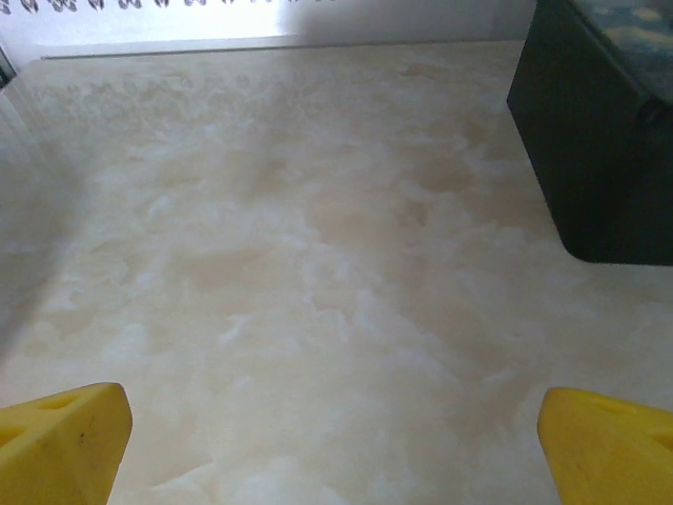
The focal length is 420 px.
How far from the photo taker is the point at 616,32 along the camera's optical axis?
196 millimetres

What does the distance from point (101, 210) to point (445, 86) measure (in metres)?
0.274

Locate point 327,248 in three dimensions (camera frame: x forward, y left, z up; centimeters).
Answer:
(22.4, 0.1, 0.4)

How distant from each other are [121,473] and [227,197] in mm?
156

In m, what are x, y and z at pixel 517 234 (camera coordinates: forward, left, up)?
(0.228, -0.104, 0.012)

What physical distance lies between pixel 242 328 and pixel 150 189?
126mm

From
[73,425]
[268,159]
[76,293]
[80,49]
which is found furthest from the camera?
[80,49]

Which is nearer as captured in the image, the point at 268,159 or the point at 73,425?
the point at 73,425

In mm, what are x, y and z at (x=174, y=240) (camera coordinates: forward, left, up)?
(232, 87, 9)

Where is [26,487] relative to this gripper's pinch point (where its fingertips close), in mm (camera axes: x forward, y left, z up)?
(-28, 49, -3)

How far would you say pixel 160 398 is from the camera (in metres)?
0.172

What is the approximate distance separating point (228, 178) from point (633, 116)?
214 mm

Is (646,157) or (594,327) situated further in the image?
(594,327)

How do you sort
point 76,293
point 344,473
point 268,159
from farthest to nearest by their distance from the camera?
point 268,159, point 76,293, point 344,473

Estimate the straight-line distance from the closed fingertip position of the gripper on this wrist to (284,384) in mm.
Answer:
86

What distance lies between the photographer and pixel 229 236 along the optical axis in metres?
0.233

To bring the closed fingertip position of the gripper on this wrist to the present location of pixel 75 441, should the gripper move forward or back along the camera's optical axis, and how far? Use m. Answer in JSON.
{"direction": "back", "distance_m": 0.017}

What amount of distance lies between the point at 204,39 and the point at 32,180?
8.62 inches

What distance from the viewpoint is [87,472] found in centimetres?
8.1

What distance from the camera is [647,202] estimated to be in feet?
0.590

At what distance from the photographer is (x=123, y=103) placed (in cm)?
33.5

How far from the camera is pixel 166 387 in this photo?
0.574 feet

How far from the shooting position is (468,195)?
25.0cm

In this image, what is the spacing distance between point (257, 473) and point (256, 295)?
0.269 ft

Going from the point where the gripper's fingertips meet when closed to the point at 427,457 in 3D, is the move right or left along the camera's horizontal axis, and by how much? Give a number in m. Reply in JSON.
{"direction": "right", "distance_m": 0.036}

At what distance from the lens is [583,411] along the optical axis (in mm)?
79

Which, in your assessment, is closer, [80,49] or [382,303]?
[382,303]
